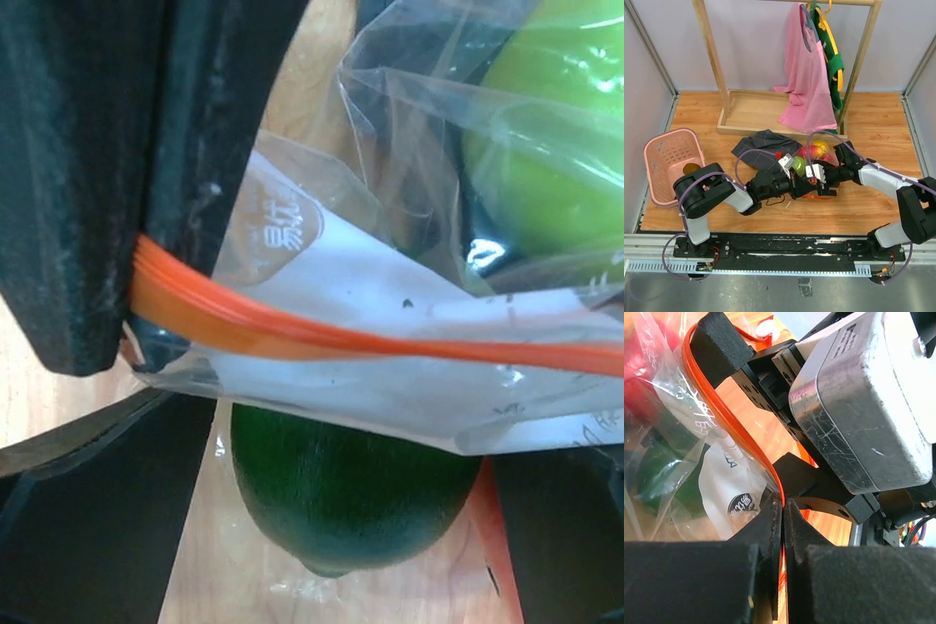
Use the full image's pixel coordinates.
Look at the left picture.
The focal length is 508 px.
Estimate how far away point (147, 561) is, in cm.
10.4
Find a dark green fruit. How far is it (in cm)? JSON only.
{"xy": [347, 488], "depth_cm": 10.8}
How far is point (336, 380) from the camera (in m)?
0.072
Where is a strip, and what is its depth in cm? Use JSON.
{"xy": [475, 348], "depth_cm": 7.1}
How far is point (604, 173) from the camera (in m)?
0.110
